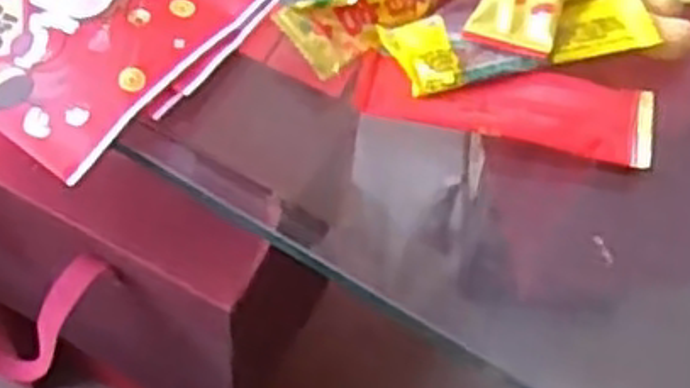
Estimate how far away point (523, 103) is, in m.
0.395
